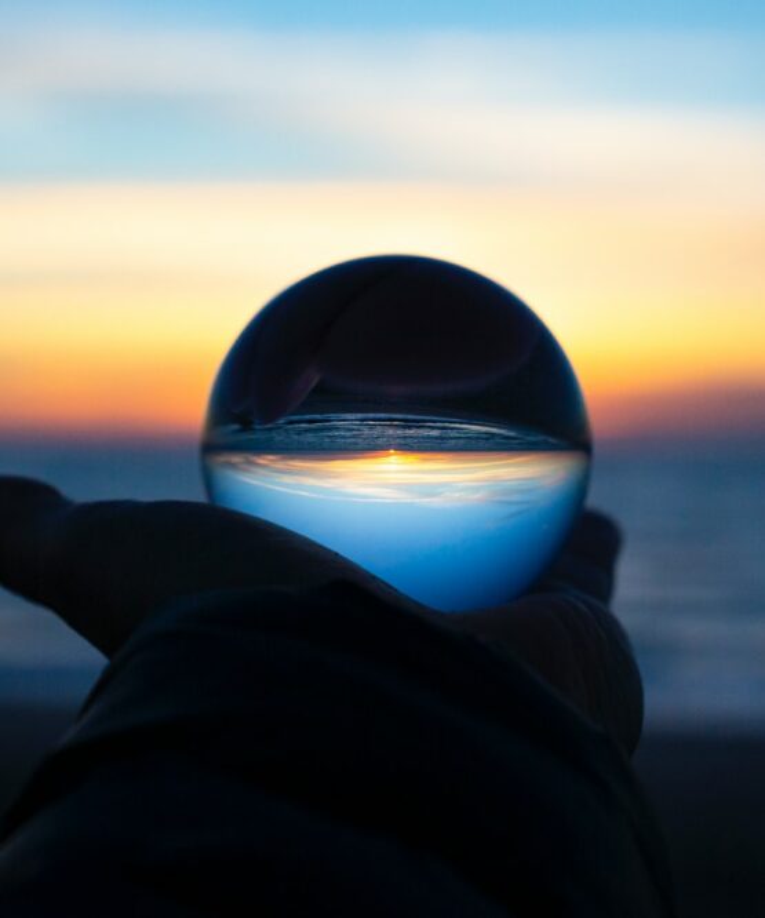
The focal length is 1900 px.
estimated depth of the crystal ball (cm): 38.0
estimated depth of the point at <339, 638> (cm): 22.2
estimated depth of the point at <472, 328> (cm): 39.4
estimated depth of the point at <455, 470> (cm): 37.8
